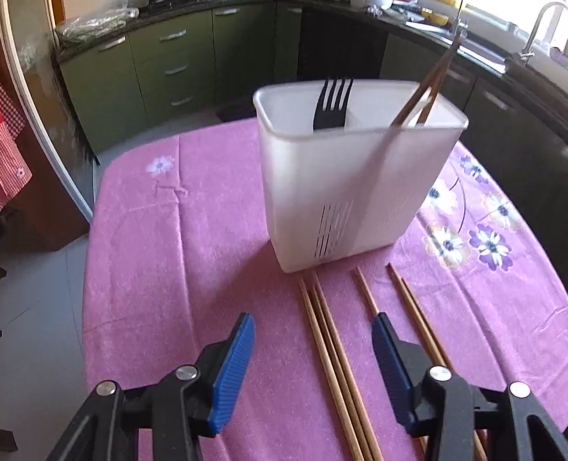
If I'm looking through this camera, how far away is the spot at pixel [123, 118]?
Around 55.0 in.
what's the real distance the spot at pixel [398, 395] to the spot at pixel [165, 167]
Around 15.0 in.
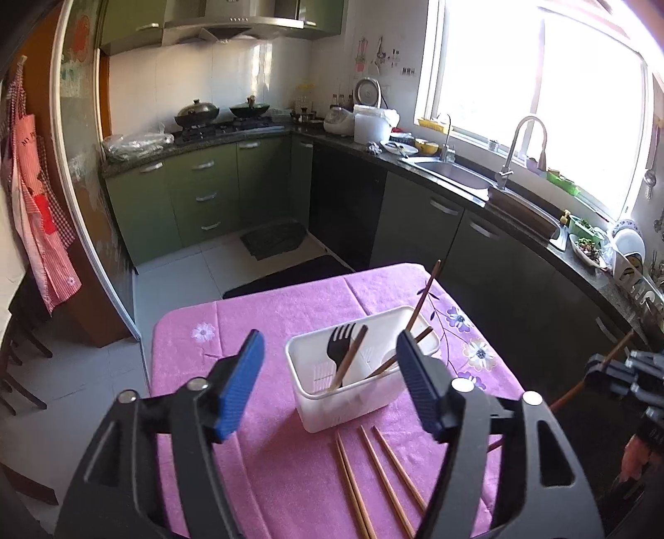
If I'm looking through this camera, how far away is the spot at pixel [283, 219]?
Around 79.9 in.
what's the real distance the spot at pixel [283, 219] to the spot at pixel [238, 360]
Around 79.5 in.
